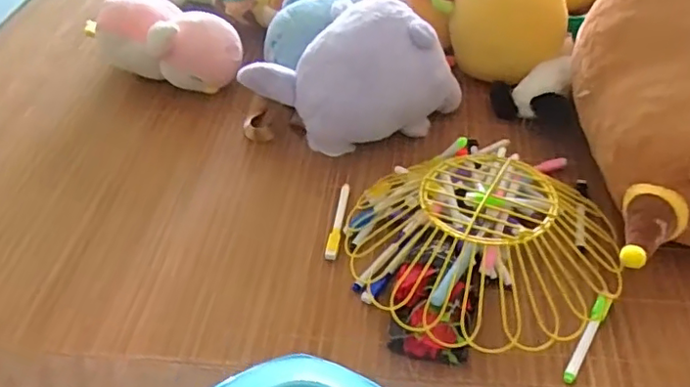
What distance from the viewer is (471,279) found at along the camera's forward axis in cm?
54.9

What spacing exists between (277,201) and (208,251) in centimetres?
10.4

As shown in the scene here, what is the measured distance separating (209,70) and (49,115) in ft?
0.781

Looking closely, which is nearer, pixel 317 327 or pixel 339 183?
pixel 317 327

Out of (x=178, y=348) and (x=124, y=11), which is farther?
(x=124, y=11)

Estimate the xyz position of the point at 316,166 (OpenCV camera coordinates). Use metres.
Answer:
(-0.036, -0.034, 0.759)

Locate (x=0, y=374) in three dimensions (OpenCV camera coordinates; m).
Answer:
(-0.332, 0.175, 0.576)

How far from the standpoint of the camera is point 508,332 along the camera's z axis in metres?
0.523

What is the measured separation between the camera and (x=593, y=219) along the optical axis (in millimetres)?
652

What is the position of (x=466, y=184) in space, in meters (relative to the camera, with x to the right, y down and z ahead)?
(0.132, -0.010, 0.638)

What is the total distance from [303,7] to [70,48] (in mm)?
423

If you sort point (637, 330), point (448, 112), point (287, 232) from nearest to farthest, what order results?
point (637, 330), point (287, 232), point (448, 112)

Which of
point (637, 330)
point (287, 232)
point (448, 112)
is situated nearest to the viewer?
point (637, 330)

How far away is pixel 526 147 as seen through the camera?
2.558 feet

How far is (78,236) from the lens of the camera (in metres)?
0.690

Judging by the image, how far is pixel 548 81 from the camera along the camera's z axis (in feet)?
2.518

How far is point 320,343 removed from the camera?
0.568 metres

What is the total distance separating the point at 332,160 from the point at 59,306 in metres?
0.353

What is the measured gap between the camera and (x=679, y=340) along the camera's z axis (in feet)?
1.822

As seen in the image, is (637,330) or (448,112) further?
(448,112)

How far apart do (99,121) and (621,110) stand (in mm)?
674

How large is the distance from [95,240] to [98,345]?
0.137 metres

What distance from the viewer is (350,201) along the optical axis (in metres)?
0.697
